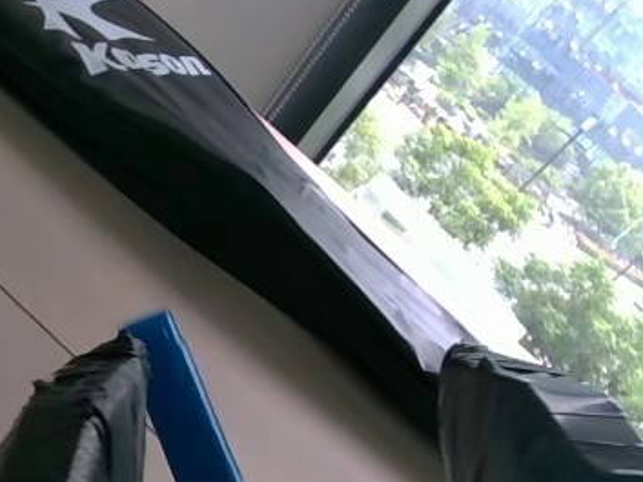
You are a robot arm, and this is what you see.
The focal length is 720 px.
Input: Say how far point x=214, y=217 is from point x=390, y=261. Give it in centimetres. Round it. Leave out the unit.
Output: 10
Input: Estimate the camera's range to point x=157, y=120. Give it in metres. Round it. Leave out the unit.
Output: 0.35
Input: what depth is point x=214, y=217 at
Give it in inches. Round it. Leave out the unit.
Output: 14
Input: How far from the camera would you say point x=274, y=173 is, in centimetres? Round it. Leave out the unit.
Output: 39
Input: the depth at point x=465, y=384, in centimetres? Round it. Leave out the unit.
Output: 10
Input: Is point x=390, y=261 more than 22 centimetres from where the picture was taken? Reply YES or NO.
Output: YES
